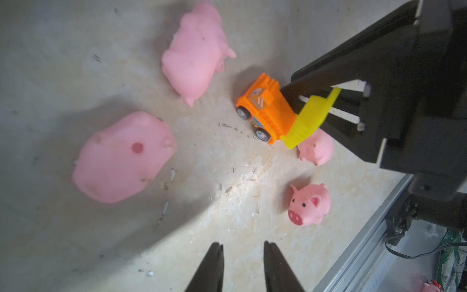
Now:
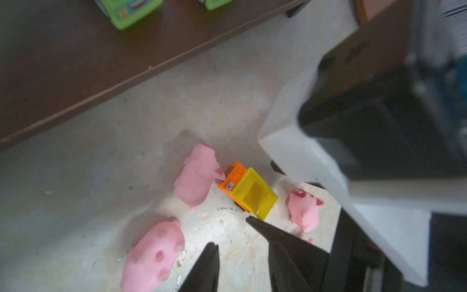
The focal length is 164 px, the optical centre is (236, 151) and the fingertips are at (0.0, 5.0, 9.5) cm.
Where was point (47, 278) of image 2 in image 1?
out of view
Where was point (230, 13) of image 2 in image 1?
out of view
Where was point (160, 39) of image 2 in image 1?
out of view
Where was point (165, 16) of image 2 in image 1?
out of view
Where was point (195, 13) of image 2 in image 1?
out of view
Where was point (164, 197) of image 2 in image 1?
[147, 88]
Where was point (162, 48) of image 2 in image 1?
out of view
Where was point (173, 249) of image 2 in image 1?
[160, 143]
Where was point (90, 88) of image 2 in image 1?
out of view
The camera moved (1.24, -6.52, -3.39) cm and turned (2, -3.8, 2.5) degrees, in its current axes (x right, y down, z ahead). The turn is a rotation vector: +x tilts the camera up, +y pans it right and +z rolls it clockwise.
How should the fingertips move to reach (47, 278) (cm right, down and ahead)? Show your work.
Match in image 1: out of view, so can't triangulate
Depth by eye ≈ 10.7 cm
Right of the camera ≈ -12.5 cm
Down from the camera ≈ 7.8 cm
From the fingertips = (right, down, depth) − fingertips = (-12.5, 7.8, 10.7) − (0.0, 5.0, 9.5) = (-12.5, 2.8, 1.2) cm
Is that point where the fingertips would close? no
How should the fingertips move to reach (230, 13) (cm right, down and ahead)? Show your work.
Match in image 1: out of view, so can't triangulate
Depth by eye ≈ 11.0 cm
Right of the camera ≈ -0.4 cm
Down from the camera ≈ -8.7 cm
From the fingertips = (right, down, depth) − fingertips = (-0.4, -8.7, 11.0) − (0.0, 5.0, 9.5) = (-0.4, -13.7, 1.5) cm
Is that point where the fingertips would close? no
